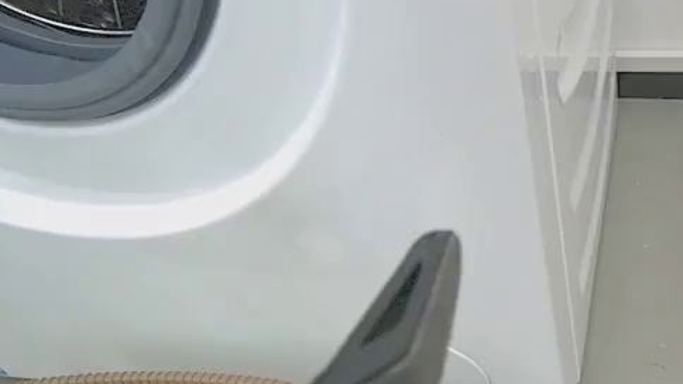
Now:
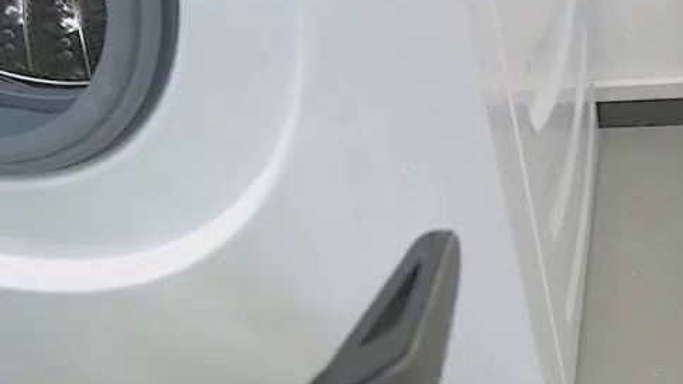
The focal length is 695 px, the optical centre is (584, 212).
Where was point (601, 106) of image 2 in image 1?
[622, 76]
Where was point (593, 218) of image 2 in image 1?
[608, 188]
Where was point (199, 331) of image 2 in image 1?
[227, 281]
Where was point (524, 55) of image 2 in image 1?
[556, 27]
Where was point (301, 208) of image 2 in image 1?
[334, 168]
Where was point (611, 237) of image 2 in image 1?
[625, 208]
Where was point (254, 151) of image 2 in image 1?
[290, 111]
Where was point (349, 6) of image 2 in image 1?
out of view
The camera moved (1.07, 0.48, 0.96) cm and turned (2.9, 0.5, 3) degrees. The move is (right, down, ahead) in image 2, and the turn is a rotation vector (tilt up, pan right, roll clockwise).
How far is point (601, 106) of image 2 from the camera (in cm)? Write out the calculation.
Same point in image 1: (622, 76)
Lens distortion: small
Corrected for the turn = (622, 76) rotated by (-2.9, -0.5, -3) degrees = (609, 111)
Shift in x = 609 − 601 = 8 px, too small to triangulate
Depth ≈ 96.2 cm
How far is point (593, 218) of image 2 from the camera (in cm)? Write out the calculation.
Same point in image 1: (608, 188)
Lens distortion: small
Corrected for the turn = (608, 188) rotated by (-2.9, -0.5, -3) degrees = (602, 222)
Shift in x = 602 − 593 = 9 px, too small to triangulate
Depth ≈ 82.4 cm
